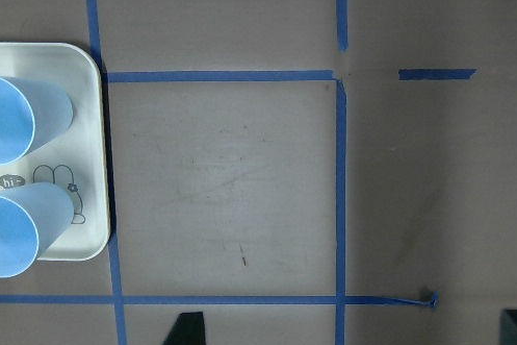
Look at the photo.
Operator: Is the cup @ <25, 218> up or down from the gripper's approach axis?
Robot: Down
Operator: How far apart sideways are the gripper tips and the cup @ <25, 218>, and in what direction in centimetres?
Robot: Left by 27.7cm
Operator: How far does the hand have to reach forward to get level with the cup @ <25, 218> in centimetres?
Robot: 27.1cm
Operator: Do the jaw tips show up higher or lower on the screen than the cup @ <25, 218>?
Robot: Lower
